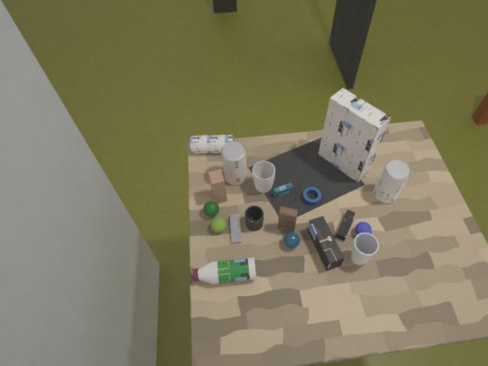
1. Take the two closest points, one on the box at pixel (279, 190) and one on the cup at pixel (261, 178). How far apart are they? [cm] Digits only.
1.1
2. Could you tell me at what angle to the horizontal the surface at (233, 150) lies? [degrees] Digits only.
0
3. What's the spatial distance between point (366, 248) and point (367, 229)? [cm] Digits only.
5.0
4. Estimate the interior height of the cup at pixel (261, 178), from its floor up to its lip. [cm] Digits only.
7.1
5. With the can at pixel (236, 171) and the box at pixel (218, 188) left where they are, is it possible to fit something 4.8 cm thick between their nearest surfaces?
nope
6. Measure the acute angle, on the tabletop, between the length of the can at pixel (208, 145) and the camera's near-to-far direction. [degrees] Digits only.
87
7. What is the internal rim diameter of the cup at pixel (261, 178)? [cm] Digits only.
5.9
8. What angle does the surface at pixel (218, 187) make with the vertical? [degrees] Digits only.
0
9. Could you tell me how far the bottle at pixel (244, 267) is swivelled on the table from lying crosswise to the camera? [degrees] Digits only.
5
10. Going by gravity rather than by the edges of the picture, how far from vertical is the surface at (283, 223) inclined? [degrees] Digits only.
0
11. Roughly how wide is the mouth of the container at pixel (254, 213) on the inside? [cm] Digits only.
4.2
